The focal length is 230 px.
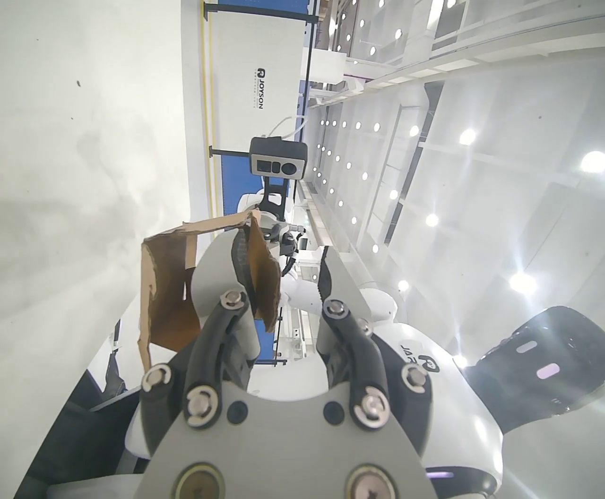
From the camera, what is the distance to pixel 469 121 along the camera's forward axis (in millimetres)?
4153

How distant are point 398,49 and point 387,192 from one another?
137.47 inches

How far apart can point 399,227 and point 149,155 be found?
633.0cm

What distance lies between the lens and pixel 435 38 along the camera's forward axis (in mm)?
4370

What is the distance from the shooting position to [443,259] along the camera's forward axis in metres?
4.658

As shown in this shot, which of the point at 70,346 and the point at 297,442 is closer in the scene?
the point at 297,442

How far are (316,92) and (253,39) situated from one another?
605.2 centimetres

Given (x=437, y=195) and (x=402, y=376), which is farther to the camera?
(x=437, y=195)

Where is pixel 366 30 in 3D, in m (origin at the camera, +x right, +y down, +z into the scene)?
(2.247, -6.511, 6.167)

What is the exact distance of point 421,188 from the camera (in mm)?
5239

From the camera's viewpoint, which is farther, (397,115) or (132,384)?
(397,115)

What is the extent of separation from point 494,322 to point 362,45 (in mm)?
7843

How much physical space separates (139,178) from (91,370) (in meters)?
0.608

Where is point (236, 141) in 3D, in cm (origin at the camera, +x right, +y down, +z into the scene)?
(-63.7, -136.2, 271.5)

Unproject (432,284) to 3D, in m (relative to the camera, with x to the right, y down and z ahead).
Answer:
(3.138, 0.665, 4.854)

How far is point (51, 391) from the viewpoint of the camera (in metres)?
0.238

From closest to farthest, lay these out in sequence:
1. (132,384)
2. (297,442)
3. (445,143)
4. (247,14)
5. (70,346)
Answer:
(297,442) → (70,346) → (132,384) → (247,14) → (445,143)

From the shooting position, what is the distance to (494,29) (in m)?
3.180

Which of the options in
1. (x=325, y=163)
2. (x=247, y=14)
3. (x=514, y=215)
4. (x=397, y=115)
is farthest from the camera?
(x=325, y=163)

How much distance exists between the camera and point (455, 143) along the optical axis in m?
4.438

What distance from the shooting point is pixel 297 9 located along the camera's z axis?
6.913ft

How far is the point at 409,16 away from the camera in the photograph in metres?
4.818

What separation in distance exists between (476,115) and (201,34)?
4839mm
